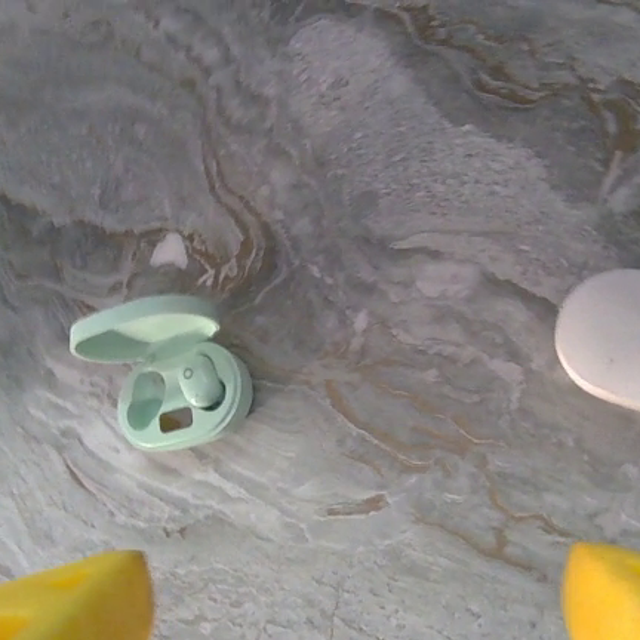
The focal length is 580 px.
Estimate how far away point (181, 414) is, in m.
0.230
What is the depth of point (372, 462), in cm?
21.7
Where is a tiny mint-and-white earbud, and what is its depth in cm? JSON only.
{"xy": [203, 388], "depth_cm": 22.4}
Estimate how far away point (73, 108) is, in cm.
32.0
